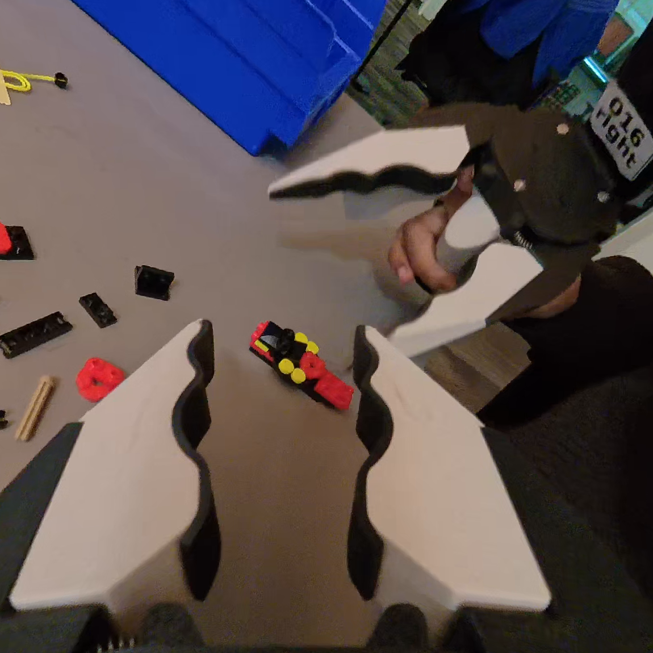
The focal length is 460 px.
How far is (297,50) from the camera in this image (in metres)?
0.301

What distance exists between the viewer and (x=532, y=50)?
2.211 meters

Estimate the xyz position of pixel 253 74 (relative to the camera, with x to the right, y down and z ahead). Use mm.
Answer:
(-50, -163, 318)

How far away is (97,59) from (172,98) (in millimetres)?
50

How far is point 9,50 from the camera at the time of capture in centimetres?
25.9

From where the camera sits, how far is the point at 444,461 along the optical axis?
0.276 ft

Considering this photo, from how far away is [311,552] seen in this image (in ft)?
0.639

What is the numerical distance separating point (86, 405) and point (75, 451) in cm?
10.3

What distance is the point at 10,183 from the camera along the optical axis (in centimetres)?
20.9

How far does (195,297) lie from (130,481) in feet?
0.570

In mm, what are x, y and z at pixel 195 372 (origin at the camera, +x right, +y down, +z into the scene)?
(-31, 11, 105)

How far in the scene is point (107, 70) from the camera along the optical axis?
0.306 m

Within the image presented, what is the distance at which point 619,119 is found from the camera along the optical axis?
0.227 m

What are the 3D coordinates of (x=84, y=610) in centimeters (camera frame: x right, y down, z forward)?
(-3.2, 3.8, 5.5)

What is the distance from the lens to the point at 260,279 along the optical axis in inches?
11.07

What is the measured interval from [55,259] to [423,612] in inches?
8.12
